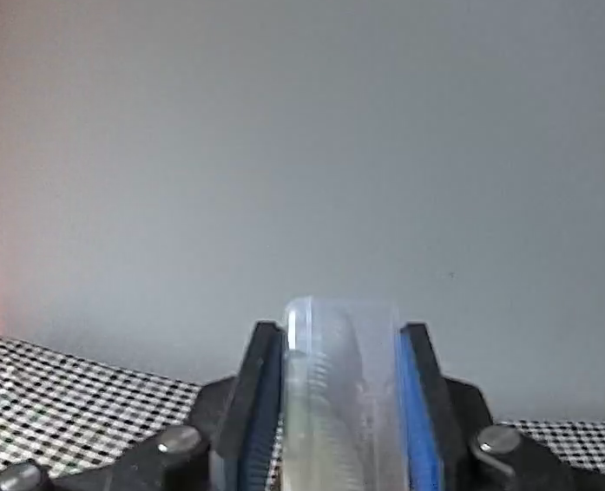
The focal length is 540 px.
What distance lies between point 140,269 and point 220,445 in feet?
1.497

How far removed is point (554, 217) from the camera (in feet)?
1.536

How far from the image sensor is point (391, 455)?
0.356 ft

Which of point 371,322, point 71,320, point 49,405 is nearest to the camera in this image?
point 371,322

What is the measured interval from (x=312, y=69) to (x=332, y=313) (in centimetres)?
36.9

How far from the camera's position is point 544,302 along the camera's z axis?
1.601 ft

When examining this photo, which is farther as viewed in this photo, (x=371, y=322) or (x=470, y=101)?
(x=470, y=101)

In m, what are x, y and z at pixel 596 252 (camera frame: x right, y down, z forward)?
(0.291, 0.012, 0.471)

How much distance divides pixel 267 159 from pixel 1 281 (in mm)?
335

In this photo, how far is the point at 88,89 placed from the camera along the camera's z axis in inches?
18.61

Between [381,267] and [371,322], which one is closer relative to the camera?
[371,322]

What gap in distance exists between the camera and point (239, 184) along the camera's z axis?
487 millimetres

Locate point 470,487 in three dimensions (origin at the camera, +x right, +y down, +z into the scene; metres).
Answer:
(0.025, 0.039, 0.074)

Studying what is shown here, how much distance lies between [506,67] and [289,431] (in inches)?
16.97

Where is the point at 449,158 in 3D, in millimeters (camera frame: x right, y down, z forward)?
(133, -78, 466)

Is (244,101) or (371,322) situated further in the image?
(244,101)

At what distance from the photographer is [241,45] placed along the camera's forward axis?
1.496 ft

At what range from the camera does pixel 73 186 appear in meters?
0.498

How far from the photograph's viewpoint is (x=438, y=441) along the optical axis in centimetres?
8.1

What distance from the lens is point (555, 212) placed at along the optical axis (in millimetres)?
467

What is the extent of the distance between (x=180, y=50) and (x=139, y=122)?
7.8 cm

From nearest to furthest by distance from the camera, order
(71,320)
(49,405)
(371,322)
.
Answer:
(371,322) → (49,405) → (71,320)
